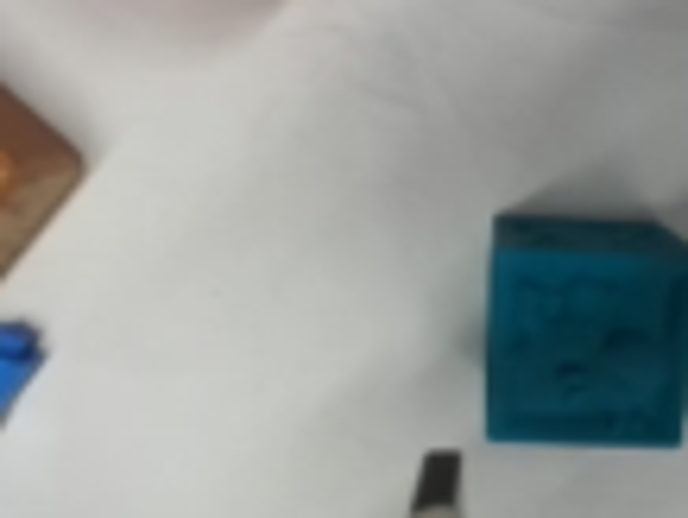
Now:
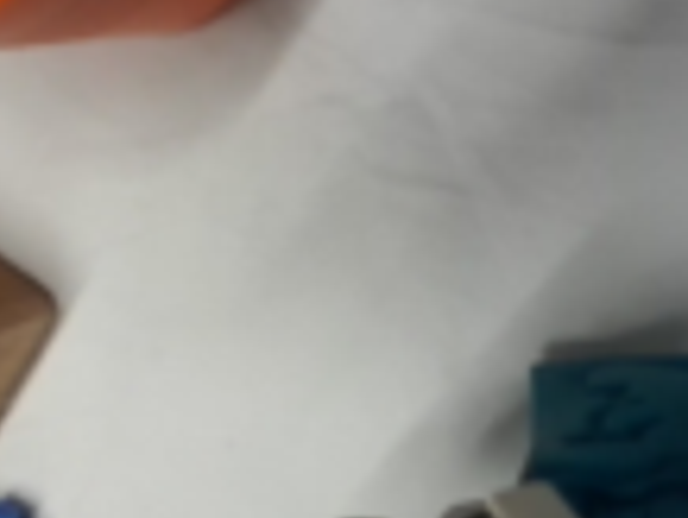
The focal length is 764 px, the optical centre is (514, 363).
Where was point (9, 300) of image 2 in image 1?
[53, 152]
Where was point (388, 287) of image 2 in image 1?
[361, 181]
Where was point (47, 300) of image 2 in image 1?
[76, 159]
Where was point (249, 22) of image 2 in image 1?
out of view
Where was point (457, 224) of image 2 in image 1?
[421, 139]
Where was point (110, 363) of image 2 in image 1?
[124, 217]
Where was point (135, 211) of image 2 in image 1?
[162, 95]
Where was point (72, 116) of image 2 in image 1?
[118, 11]
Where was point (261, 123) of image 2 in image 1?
[276, 39]
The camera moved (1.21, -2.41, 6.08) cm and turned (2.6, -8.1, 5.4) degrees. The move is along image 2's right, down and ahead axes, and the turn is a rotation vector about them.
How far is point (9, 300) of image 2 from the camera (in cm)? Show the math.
Match in image 1: (53, 152)
Lens distortion: small
Corrected for the turn = (53, 152) rotated by (-2.6, 8.1, -5.4) degrees = (179, 238)
Disparity in x = 179 - 9 = 170 px
Pixels from centre = 179 - 514 = -335 px
Depth = (focal length * move right - pixels from centre * move ahead) / disparity = (764 * 1.21 - (-335) * 6.08) / 170 = (924.44 - (-2036.8)) / 170 = 2961.24 / 170 = 17.4 cm
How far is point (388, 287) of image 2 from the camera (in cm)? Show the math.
Match in image 1: (361, 181)
Lens distortion: small
Corrected for the turn = (361, 181) rotated by (-2.6, 8.1, -5.4) degrees = (457, 230)
Disparity in x = 457 - 388 = 69 px
Pixels from centre = 457 - 514 = -57 px
Depth = (focal length * move right - pixels from centre * move ahead) / disparity = (764 * 1.21 - (-57) * 6.08) / 69 = (924.44 - (-346.56)) / 69 = 1271 / 69 = 18.4 cm
